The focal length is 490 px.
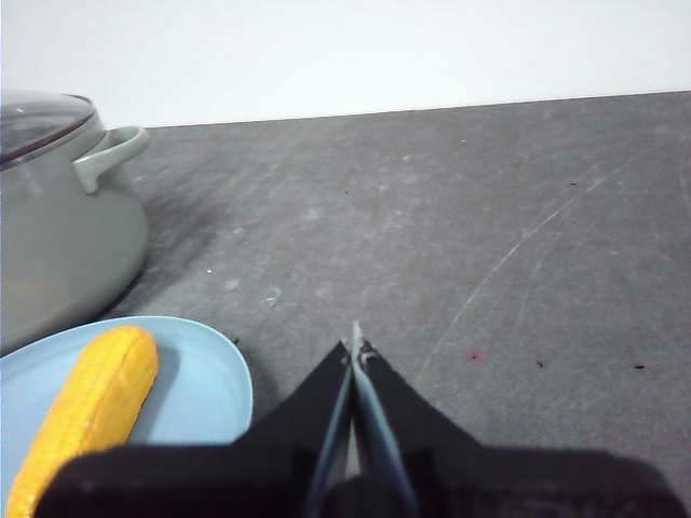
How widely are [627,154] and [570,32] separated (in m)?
0.237

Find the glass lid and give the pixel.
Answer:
[32, 120]

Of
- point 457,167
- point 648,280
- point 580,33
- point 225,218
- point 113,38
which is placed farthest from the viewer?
point 113,38

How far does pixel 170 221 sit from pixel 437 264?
0.964 feet

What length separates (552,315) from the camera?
1.047 feet

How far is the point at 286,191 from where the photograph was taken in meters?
0.547

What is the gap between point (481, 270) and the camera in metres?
0.371

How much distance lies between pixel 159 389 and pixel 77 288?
0.100 metres

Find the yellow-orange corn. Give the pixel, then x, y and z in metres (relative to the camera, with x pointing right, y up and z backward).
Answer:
[92, 405], at (-0.132, -0.075, -0.247)

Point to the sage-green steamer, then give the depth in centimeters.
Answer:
[59, 248], 32.2 centimeters

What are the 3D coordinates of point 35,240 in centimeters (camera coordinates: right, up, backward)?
(-20.1, 1.1, -30.8)

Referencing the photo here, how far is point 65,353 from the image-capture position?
1.048 ft

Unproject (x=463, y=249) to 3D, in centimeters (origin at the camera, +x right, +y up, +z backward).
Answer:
(9.0, 0.6, -40.0)

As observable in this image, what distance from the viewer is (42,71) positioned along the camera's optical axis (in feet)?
2.669

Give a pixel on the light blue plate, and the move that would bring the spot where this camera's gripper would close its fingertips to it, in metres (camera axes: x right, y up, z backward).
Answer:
(200, 382), offset (-0.093, -0.050, -0.163)

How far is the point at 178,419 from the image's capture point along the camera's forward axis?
0.276m

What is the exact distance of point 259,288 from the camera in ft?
1.275

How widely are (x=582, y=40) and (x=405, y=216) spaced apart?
1.337 ft

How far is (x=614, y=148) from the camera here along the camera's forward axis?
53.1 centimetres

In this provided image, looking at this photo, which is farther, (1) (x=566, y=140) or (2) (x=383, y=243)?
(1) (x=566, y=140)

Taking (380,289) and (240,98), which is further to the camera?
(240,98)
